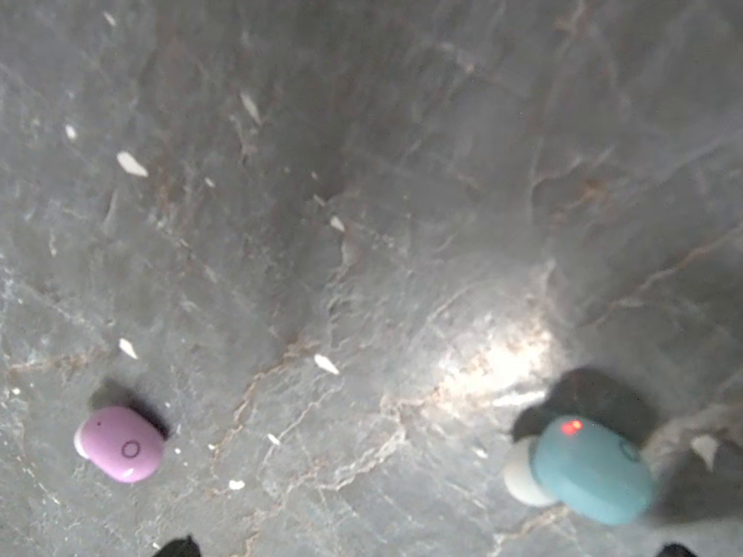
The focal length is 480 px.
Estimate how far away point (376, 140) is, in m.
0.08
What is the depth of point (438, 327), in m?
0.10
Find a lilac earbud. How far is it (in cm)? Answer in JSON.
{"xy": [119, 443], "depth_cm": 12.9}
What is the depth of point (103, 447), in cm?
12.8
